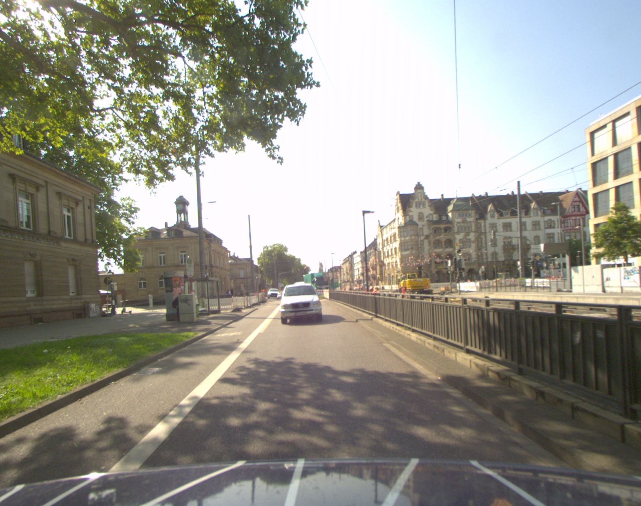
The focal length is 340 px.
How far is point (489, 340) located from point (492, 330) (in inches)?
6.3

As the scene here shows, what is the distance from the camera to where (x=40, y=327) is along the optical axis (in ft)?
56.3

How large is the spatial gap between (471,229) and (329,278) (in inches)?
2222

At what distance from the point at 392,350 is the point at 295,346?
2780 millimetres

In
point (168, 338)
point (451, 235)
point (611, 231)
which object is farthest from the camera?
point (451, 235)

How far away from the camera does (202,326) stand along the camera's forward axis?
1540 centimetres

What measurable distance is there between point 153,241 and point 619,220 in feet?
185

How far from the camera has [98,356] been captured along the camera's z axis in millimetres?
8177

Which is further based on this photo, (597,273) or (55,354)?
(597,273)

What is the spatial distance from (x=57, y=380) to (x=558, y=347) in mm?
8023

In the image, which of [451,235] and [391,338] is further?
[451,235]

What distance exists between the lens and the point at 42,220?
19.7 meters

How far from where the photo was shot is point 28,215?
62.2 ft

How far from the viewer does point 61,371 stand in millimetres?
6568

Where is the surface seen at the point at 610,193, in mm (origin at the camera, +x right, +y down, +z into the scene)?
(33098, -6518, 41699)

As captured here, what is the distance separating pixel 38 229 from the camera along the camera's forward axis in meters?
19.3

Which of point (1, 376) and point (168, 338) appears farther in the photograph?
point (168, 338)

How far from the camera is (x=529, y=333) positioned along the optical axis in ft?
13.3

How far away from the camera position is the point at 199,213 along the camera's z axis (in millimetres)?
25817

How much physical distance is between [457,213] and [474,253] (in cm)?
1014

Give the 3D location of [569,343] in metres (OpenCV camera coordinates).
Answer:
(2.46, 0.91, 3.40)

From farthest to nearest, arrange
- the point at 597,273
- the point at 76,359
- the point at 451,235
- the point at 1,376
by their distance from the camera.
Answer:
the point at 451,235, the point at 597,273, the point at 76,359, the point at 1,376

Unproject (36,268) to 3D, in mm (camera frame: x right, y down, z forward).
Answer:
(-16657, 960, 18752)
